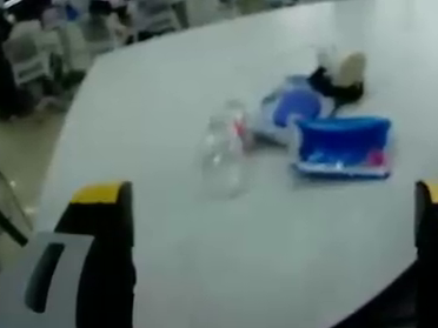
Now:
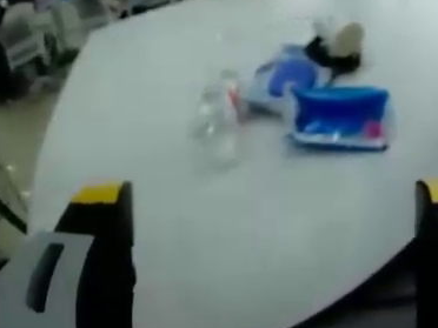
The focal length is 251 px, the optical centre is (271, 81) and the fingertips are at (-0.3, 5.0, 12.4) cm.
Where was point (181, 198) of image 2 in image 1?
[187, 223]
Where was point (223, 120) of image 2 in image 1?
[229, 150]
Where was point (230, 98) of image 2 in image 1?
[235, 128]
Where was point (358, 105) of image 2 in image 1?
[361, 134]
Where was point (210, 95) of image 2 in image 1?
[215, 126]
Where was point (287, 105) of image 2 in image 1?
[292, 135]
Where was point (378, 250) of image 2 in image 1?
[381, 273]
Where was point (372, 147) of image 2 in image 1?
[375, 175]
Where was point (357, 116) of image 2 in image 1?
[360, 146]
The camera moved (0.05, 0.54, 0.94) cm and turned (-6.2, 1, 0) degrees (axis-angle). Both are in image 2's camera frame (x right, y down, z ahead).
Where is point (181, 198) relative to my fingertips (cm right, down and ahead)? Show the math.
Match in image 1: (187, 223)
Lens distortion: too large to triangulate
Estimated depth ≈ 24.8 cm
Right of the camera ≈ -10.1 cm
Down from the camera ≈ 13.1 cm
Offset = (right, down, depth) - fingertips = (-10.1, 13.1, 24.8) - (-0.3, 5.0, 12.4) = (-9.8, 8.1, 12.4) cm
Is that point where the fingertips would close? no
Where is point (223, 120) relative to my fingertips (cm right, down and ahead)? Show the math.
Match in image 1: (229, 150)
Lens distortion: small
Corrected for the turn = (229, 150) rotated by (6.2, -1, 0) degrees = (226, 122)
Disparity in x = 226 - 223 = 3 px, too small to triangulate
Estimated depth ≈ 30.0 cm
Right of the camera ≈ -5.8 cm
Down from the camera ≈ 4.8 cm
Offset = (right, down, depth) - fingertips = (-5.8, 4.8, 30.0) - (-0.3, 5.0, 12.4) = (-5.5, -0.2, 17.6) cm
Is that point where the fingertips would close? no
